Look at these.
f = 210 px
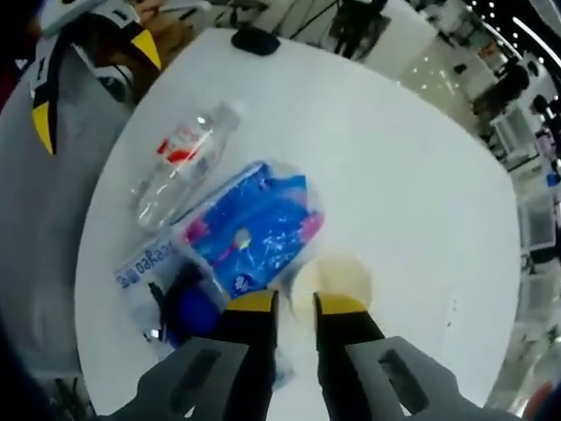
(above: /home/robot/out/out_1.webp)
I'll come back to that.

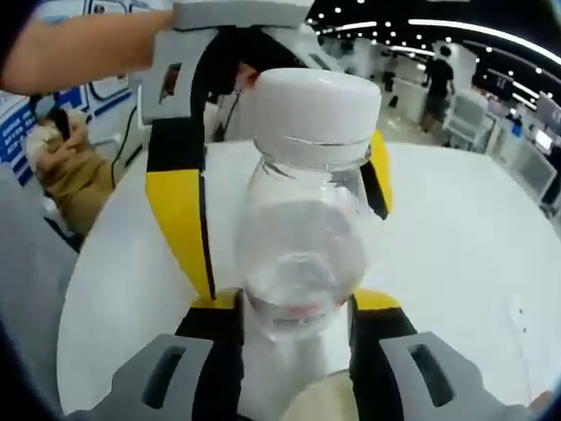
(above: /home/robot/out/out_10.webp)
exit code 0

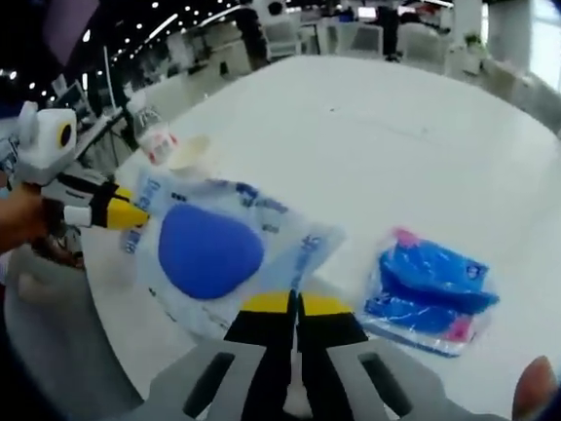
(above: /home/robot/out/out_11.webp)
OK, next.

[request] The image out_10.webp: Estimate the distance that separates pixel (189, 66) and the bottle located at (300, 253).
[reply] Close to 0.091 m.
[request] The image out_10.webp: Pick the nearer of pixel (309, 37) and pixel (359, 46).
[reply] Pretty sure it's pixel (309, 37).
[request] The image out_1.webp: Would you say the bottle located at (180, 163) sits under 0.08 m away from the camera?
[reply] No.
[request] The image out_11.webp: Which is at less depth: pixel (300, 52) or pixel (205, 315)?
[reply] Closer: pixel (205, 315)
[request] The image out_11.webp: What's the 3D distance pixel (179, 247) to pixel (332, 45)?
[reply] About 4.403 m apart.
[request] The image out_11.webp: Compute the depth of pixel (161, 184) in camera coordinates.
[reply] 0.194 m, roughly.
